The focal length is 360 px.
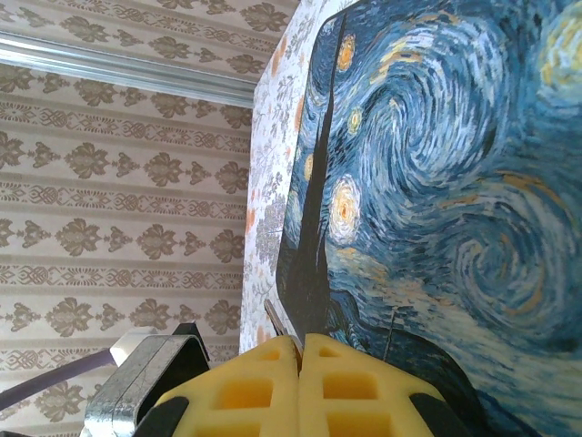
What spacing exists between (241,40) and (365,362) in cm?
63.0

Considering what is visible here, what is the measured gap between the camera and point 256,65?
2.217ft

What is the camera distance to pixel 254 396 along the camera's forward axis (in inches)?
2.90

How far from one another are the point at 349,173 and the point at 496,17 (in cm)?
5.7

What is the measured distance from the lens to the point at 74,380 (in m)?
0.611

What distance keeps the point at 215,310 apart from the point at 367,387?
66.9 centimetres

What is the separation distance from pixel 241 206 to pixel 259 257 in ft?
0.768

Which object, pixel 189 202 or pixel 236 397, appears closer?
pixel 236 397

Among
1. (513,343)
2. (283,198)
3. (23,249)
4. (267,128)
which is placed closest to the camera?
(513,343)

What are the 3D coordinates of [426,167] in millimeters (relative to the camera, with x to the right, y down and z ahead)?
(30, -11, 79)

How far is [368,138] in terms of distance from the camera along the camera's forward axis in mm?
104

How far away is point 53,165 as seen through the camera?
635 millimetres

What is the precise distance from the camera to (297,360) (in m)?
0.077

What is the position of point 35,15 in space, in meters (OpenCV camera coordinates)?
(-0.406, -0.320, 0.554)

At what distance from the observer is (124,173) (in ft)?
2.208

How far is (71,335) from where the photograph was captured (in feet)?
2.032

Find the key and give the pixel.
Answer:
[275, 320]

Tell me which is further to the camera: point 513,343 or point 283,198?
point 283,198
